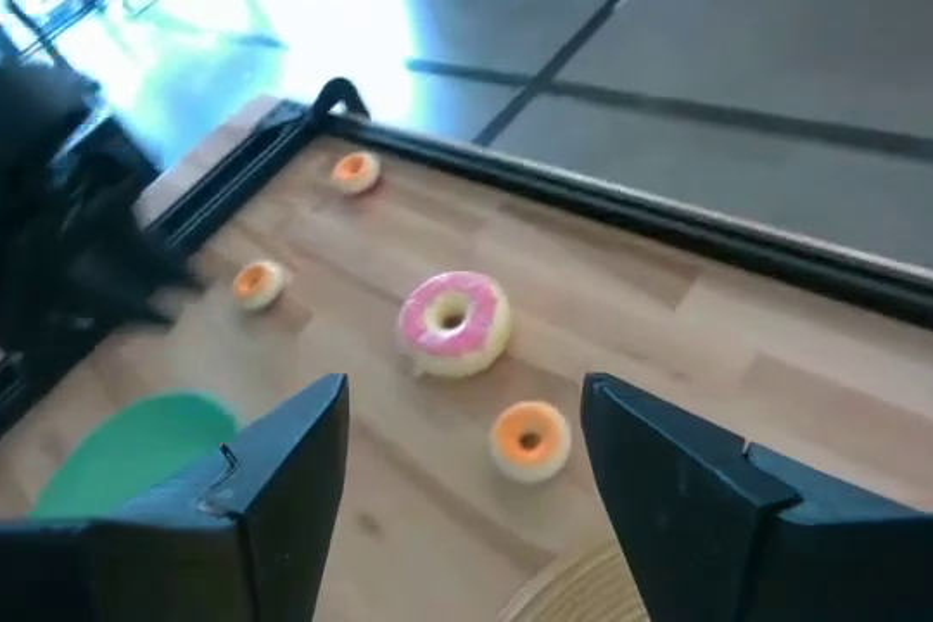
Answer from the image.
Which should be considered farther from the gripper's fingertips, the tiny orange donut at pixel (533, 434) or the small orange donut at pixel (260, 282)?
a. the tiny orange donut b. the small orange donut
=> b
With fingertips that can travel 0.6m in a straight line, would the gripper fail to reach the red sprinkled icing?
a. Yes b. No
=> b
